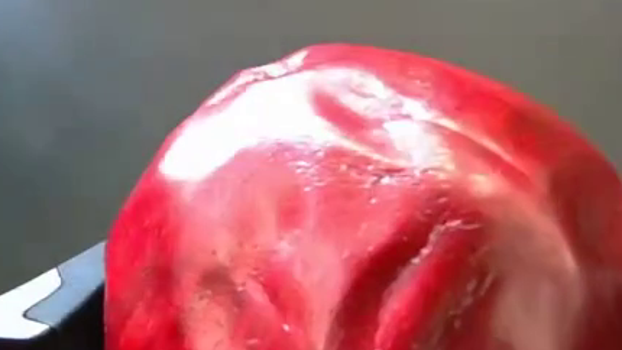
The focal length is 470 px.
> Camera-to-point column 358, row 323 range?
Roughly 0.054 m from the viewpoint.
> Tell me by how much point column 172, row 39 is farther from the camera than point column 181, row 324.
Around 0.213 m, I think.
> Say the depth of point column 388, row 15.
Approximately 0.265 m.
> Determine the additional camera distance of point column 554, row 9 over point column 169, row 320.
Approximately 0.196 m.
> Where along the depth axis is point column 149, row 125, counting from the camera?
Point column 149, row 125 sits about 0.264 m away.
> How far do you reckon point column 172, row 39 is from point column 358, row 323?
Around 0.256 m.
> Work out how far point column 181, row 324 is from point column 554, row 9.
Estimated: 0.274 m.
